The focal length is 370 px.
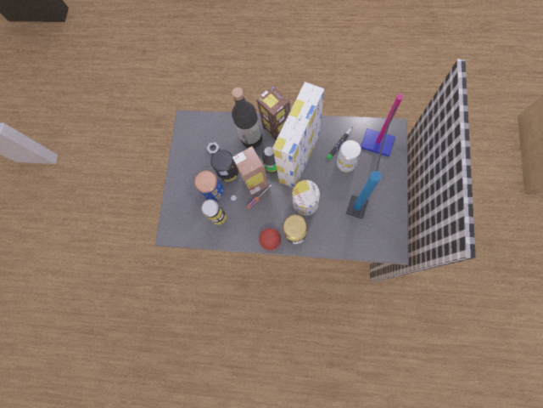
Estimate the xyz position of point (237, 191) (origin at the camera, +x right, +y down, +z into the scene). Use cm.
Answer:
(-11.7, -4.2, 125.5)

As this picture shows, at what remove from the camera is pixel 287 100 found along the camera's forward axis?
1.108 m

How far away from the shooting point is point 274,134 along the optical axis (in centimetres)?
124.6

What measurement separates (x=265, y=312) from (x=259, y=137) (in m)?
1.148

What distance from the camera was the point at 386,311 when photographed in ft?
6.534

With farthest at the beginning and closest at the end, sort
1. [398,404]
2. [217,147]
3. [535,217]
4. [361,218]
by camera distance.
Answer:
1. [535,217]
2. [398,404]
3. [217,147]
4. [361,218]

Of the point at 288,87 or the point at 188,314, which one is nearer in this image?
the point at 188,314

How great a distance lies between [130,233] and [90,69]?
3.981 ft

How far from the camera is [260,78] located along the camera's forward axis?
7.903ft

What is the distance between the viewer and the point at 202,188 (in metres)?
1.151

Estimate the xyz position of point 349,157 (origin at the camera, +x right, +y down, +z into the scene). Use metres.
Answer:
(0.240, -0.141, 1.125)

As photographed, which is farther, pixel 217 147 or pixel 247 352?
pixel 247 352

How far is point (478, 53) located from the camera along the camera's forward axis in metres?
2.328

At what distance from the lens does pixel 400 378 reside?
1.905m

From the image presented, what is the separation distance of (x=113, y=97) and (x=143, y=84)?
221 millimetres

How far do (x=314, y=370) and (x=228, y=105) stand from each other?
1651mm

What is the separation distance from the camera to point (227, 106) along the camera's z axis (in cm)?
237.6
